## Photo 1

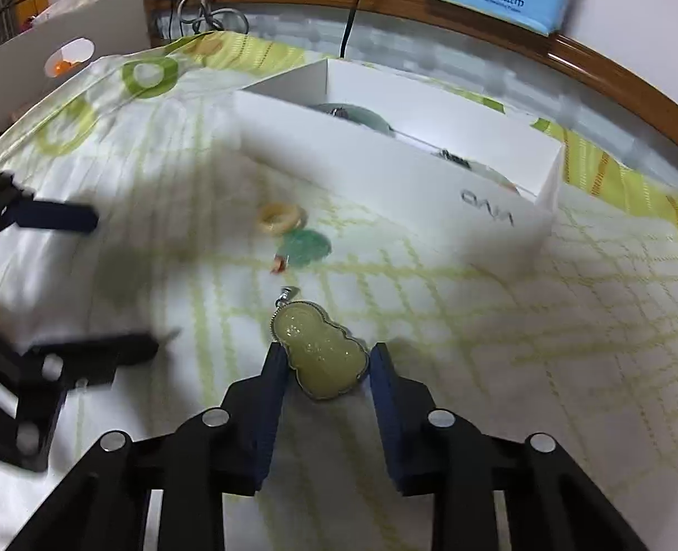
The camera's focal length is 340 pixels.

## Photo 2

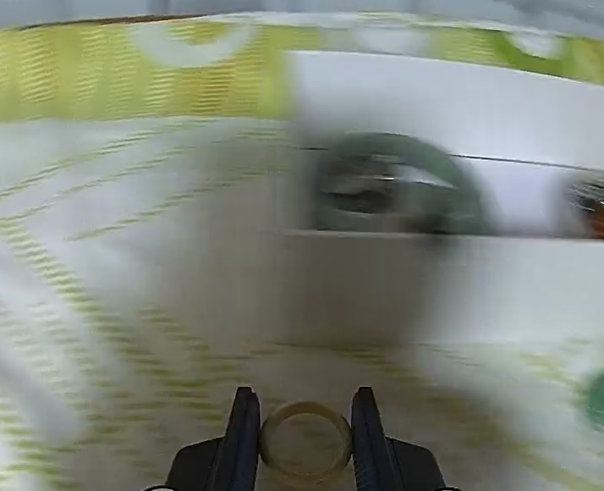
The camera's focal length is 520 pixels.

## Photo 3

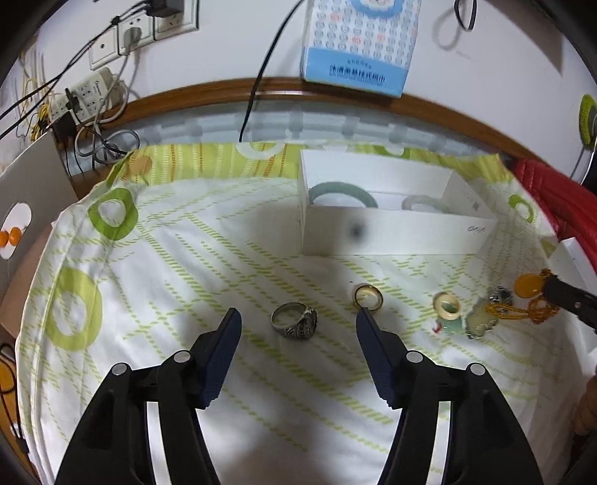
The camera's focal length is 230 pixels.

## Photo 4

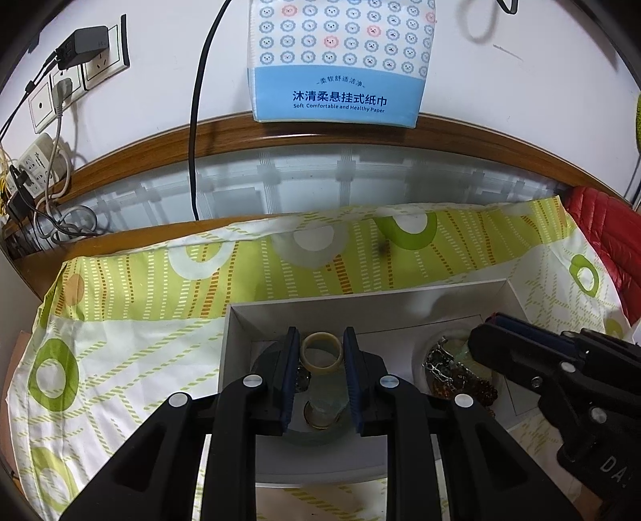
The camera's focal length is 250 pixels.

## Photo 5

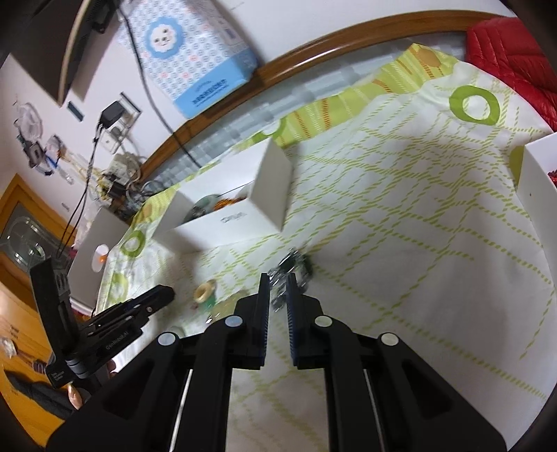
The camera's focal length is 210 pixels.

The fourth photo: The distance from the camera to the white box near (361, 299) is 134 mm.
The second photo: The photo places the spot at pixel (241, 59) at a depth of 238 mm.
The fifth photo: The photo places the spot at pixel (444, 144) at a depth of 132 mm.
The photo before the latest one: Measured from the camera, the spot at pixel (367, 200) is 331 mm away.
